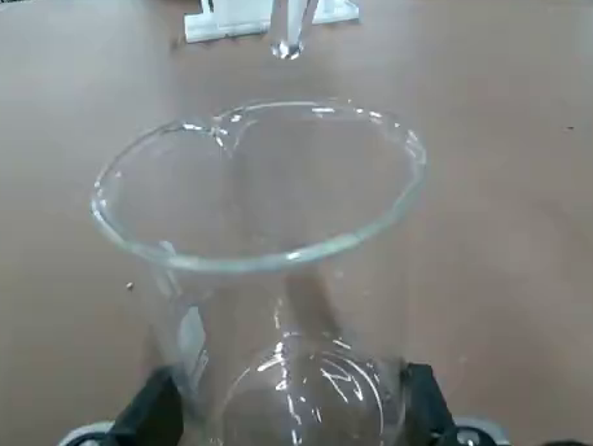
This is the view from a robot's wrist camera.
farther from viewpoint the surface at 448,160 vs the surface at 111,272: the surface at 448,160
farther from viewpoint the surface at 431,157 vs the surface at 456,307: the surface at 431,157
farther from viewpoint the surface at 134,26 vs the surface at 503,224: the surface at 134,26
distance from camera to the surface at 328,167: 7.8 inches
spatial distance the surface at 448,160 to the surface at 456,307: 5.0 inches
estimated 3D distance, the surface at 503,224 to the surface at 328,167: 4.1 inches
